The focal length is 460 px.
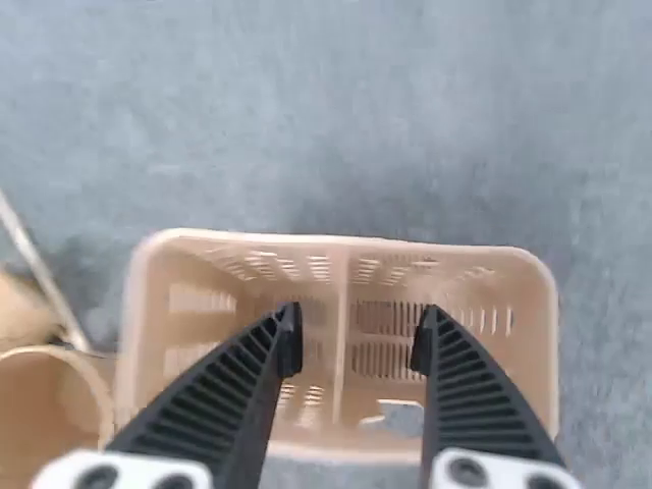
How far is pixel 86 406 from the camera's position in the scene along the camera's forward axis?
30.4 centimetres

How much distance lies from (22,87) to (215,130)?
160 millimetres

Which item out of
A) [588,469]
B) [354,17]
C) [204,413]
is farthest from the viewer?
[354,17]

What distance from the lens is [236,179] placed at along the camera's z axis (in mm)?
342

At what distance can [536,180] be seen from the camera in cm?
33.3

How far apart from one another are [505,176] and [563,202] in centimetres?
4.3

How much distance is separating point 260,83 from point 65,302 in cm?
21.4

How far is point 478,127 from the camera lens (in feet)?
1.126

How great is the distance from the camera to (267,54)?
0.363 meters

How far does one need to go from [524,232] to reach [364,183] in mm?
117

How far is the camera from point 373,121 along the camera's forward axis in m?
0.347

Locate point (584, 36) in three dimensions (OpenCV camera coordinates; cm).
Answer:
(20.0, -15.5, 35.4)

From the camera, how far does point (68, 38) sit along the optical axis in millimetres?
372

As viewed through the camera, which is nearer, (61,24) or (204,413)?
(204,413)

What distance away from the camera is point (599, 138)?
33.9 cm

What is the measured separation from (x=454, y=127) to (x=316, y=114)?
104 millimetres

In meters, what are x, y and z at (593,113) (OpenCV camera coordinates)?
(0.200, -0.093, 0.342)

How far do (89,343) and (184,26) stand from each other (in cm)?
25.2

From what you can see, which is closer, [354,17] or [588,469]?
[588,469]

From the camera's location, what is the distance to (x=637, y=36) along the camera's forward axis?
353mm

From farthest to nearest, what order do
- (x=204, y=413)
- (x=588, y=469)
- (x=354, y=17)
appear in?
(x=354, y=17) → (x=588, y=469) → (x=204, y=413)

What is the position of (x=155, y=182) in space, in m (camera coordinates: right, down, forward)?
(-0.124, -0.042, 0.344)
